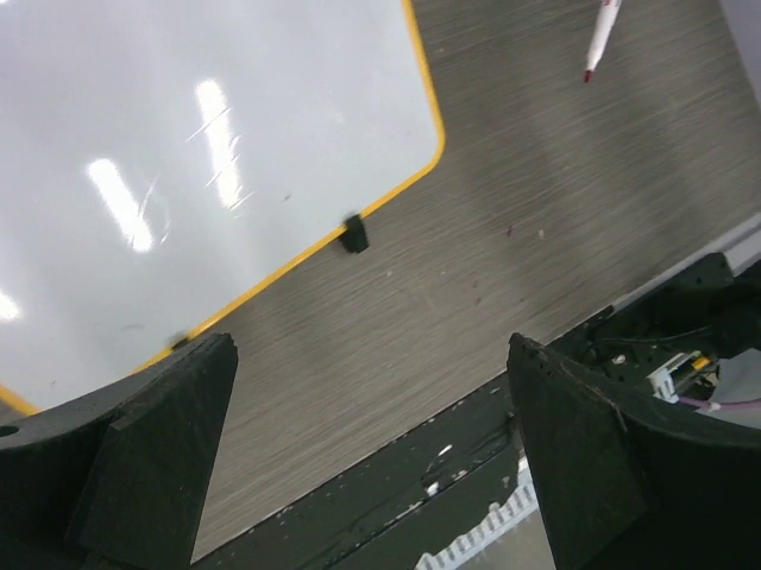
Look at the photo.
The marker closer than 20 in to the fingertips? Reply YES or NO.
YES.
